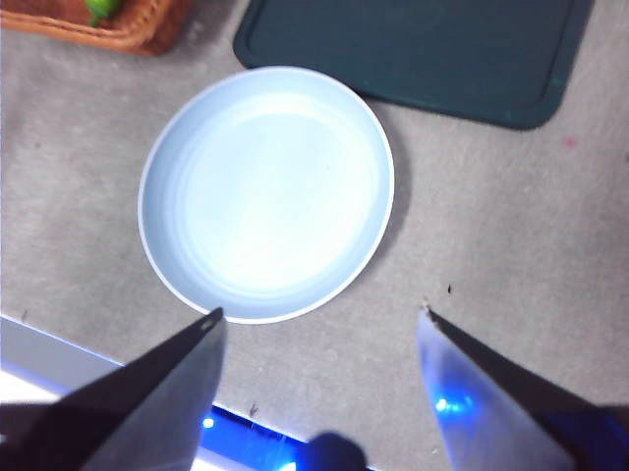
1. In this picture, the empty blue plate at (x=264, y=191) is left of the gripper or right?
Left.
2. Would a 5 inches advance of the TCP along its approach vector fall short of the empty blue plate? Write 1 for yes and 0 for no.
1
